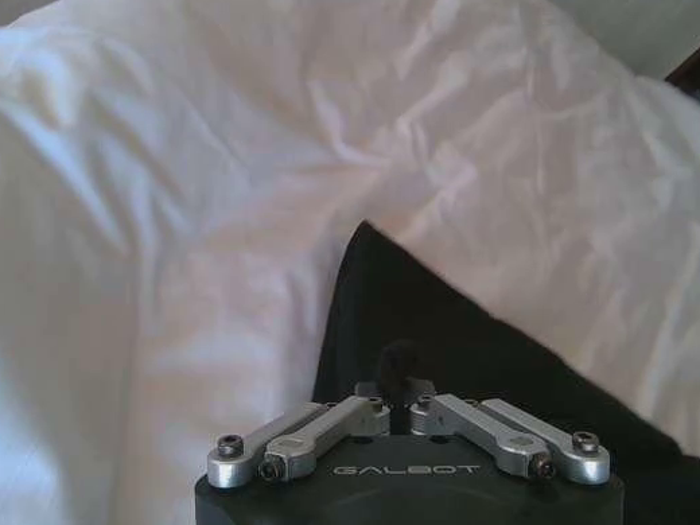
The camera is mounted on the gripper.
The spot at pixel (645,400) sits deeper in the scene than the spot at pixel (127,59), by 0.176 m.
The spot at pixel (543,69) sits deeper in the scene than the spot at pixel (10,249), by 0.726 m.
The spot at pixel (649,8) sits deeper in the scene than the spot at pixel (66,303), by 2.954 m.
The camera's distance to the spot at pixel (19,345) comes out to 0.208 m.
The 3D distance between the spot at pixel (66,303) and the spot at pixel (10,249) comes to 0.033 m.
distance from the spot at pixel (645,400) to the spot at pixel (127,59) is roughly 0.512 m
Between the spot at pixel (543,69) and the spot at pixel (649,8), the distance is 2.946 m.
